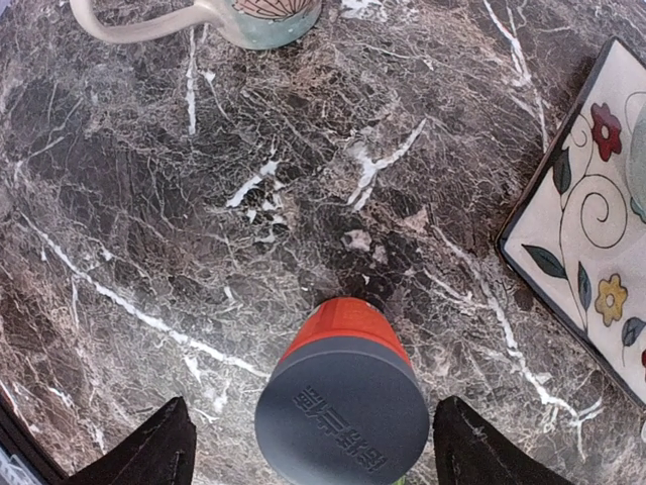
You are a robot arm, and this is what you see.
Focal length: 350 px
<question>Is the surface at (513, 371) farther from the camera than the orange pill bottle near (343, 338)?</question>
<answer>yes</answer>
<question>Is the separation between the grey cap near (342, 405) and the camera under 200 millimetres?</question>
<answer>yes</answer>
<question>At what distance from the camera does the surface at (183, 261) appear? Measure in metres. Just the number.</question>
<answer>0.20</answer>
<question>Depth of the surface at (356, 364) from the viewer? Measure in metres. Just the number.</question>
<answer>0.09</answer>
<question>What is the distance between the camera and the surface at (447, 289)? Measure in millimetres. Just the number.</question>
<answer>189</answer>
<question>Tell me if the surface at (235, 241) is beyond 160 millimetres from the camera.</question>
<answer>yes</answer>
